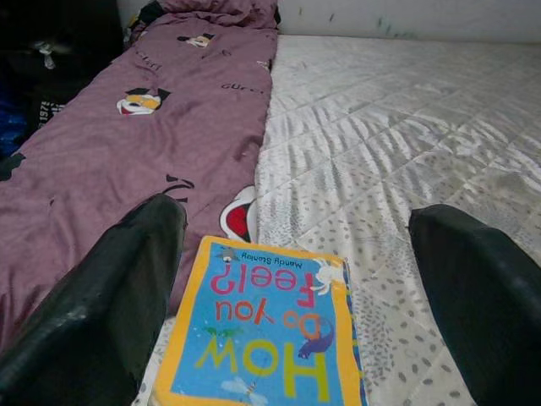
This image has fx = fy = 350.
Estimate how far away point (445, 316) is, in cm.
8.5
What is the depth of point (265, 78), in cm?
83.9
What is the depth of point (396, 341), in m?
0.327
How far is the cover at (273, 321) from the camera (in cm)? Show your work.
True span: about 16.6 cm
Endpoints: (176, 321), (351, 321)
Span in the image = 351 - 176 = 175 px
Distance = focal length * true span / span in the image = 350 * 16.6 / 175 = 33.2 cm
